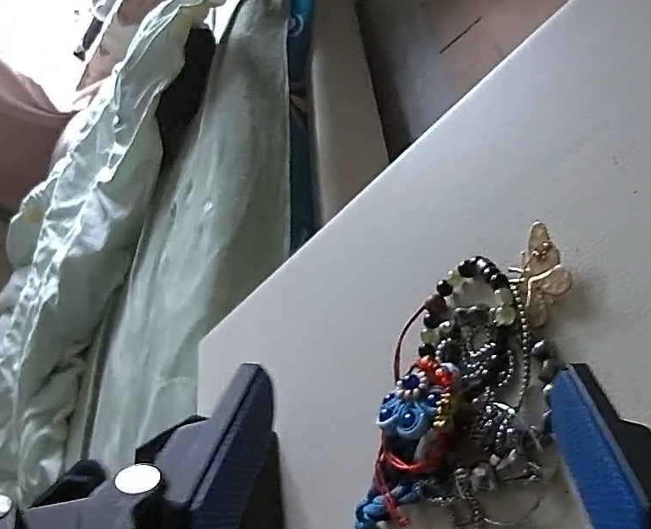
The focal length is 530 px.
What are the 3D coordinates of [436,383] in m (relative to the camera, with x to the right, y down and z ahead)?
(0.042, 0.047, 0.202)

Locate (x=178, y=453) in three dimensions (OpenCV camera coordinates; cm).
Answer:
(-2.8, 3.5, 9.2)

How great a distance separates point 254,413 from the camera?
0.347ft

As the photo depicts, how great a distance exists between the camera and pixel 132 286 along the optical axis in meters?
0.738

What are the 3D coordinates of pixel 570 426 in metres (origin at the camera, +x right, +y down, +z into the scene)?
(0.048, 0.034, 0.097)

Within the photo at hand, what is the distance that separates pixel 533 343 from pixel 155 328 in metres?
0.480

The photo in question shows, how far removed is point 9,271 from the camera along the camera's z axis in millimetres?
2244

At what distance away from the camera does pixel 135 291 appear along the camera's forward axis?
71.3cm

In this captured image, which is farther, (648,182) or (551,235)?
(551,235)

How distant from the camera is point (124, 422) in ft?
1.932

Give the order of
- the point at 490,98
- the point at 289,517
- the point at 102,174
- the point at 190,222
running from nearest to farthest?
1. the point at 490,98
2. the point at 289,517
3. the point at 190,222
4. the point at 102,174

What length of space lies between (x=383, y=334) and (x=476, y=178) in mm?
92

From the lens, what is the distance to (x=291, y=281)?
14.44 inches

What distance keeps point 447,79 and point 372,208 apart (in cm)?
83.6

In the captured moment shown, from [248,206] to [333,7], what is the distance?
80.1 centimetres

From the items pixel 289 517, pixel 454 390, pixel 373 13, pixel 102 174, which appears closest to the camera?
pixel 454 390

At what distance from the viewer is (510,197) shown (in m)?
0.229

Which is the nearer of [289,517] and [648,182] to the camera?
[648,182]

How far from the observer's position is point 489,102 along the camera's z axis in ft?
0.849

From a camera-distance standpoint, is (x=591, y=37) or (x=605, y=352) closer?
(x=605, y=352)

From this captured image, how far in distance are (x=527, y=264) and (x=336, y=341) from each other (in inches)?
5.33

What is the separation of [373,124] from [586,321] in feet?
2.734

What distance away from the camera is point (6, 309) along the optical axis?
4.660 feet
